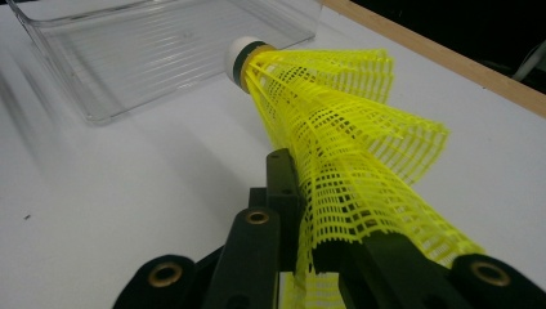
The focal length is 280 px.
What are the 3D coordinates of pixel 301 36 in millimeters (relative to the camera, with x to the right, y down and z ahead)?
(35, -138, 324)

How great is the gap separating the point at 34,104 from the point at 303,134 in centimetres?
22.7

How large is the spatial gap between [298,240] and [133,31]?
311mm

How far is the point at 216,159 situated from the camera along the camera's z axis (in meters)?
0.197

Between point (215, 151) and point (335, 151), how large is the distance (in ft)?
0.424

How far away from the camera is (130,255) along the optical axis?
14.9cm

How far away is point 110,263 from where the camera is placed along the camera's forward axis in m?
0.145

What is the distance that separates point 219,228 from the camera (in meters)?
0.164

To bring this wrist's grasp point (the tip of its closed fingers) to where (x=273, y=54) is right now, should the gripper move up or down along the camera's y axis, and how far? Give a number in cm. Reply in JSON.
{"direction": "up", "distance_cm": 5.3}

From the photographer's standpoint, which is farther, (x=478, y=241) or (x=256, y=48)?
(x=478, y=241)

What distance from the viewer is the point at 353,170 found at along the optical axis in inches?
3.23

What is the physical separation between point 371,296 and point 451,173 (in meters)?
0.191

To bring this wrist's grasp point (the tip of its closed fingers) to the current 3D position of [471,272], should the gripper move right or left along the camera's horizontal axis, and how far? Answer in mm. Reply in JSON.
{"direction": "right", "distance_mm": 31}

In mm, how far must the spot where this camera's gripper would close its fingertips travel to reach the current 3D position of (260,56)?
58

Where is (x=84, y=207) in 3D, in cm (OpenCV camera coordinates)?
(-11.0, 3.1, 16.3)

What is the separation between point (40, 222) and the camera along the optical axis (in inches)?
6.10

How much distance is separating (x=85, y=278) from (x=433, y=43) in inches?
18.04

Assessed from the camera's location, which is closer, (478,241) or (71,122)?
(478,241)

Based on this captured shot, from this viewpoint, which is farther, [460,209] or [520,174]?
[520,174]

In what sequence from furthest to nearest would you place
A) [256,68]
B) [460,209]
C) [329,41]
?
1. [329,41]
2. [460,209]
3. [256,68]

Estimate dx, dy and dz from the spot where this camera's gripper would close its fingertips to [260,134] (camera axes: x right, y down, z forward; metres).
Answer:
(-0.018, -0.024, 0.105)

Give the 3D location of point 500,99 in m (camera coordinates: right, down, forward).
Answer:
(0.233, -0.057, 0.282)

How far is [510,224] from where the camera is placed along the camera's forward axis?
187 millimetres

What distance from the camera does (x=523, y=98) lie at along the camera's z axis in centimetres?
29.3

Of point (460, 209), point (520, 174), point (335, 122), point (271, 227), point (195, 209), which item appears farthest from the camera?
point (520, 174)

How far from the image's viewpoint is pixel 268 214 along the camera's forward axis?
7.2cm

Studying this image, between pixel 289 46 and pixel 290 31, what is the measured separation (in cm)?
3.5
